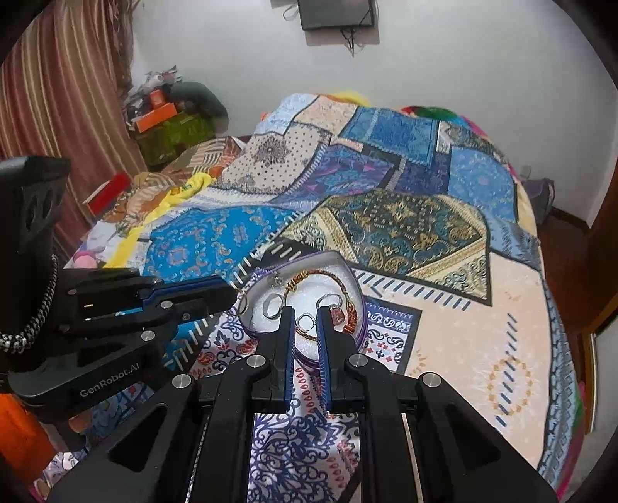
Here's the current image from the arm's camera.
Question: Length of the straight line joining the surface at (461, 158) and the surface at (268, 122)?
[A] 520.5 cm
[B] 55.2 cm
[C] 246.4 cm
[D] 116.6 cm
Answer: B

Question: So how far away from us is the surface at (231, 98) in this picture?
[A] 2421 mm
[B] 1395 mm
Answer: B

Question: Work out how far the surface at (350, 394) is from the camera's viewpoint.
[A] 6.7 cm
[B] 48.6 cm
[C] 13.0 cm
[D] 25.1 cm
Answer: A

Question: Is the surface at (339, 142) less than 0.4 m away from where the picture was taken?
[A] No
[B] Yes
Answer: A

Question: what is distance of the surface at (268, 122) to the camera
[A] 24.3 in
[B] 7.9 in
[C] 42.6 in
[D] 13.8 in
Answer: A

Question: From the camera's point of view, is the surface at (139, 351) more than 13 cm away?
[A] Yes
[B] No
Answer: B

